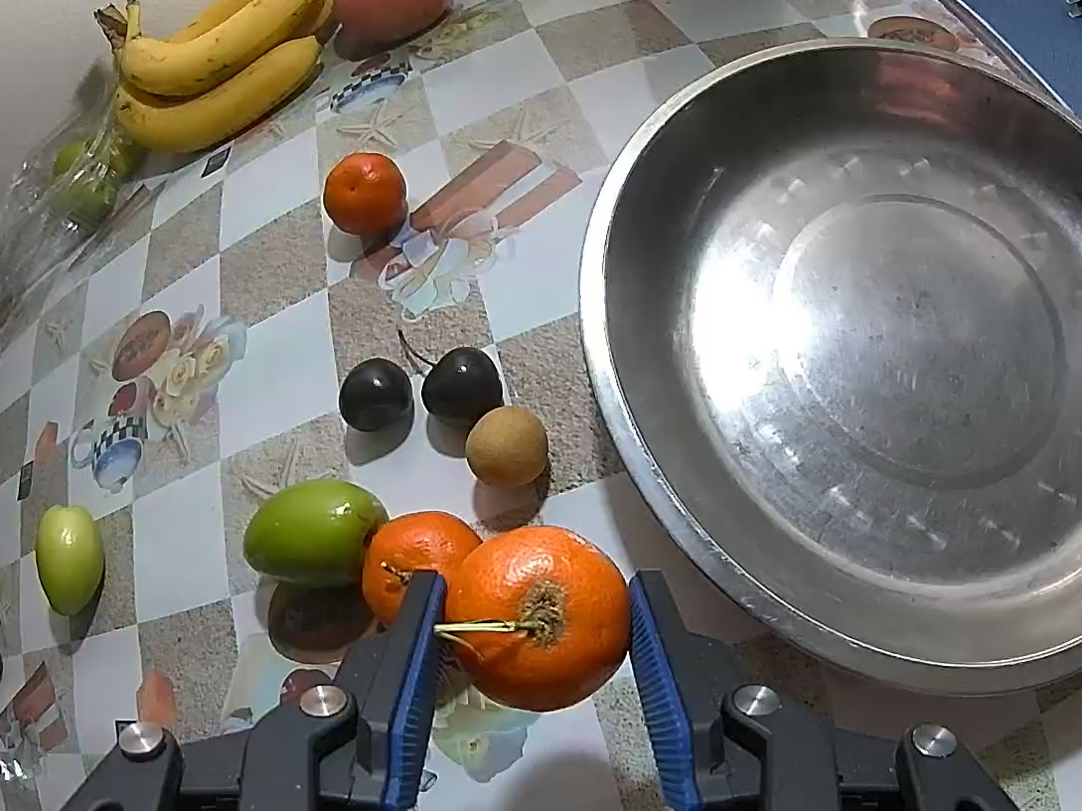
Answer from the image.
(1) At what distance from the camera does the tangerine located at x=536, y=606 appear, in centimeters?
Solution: about 10.4 centimeters
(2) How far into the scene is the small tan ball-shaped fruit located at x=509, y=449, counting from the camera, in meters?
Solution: about 0.183 meters
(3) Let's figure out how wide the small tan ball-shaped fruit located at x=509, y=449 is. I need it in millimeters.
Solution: about 25 millimeters
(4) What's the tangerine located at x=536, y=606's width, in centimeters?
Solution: about 3.4 centimeters
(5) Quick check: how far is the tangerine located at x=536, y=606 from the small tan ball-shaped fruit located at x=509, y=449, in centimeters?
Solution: about 8.3 centimeters
